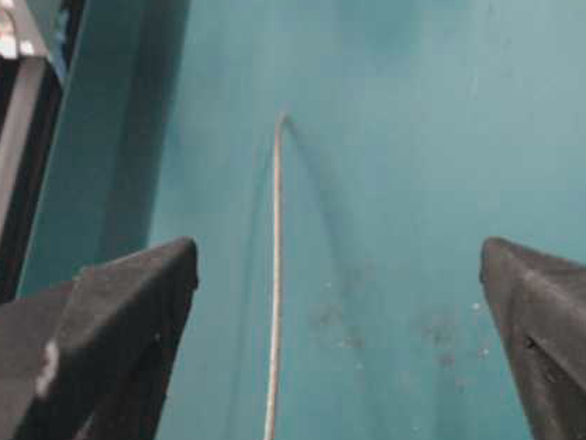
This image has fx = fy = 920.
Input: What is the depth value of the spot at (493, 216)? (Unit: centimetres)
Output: 27.4 centimetres
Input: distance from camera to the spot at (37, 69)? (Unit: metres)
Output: 0.250 metres
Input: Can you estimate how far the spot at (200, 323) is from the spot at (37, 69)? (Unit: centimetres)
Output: 8.2 centimetres
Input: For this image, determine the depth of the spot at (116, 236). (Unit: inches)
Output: 10.6 inches
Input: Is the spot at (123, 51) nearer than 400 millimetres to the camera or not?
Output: Yep
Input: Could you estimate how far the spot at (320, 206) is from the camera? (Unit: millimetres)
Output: 275 millimetres
